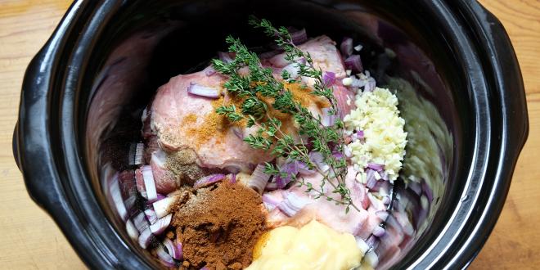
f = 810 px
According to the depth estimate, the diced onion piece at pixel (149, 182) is 51.4 cm from the camera.
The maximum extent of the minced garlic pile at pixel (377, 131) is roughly 5.8 cm.
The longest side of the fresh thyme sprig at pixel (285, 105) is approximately 12.6 cm.
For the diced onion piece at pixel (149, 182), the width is 0.6 cm.
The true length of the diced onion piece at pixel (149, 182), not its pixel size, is 2.3 cm.
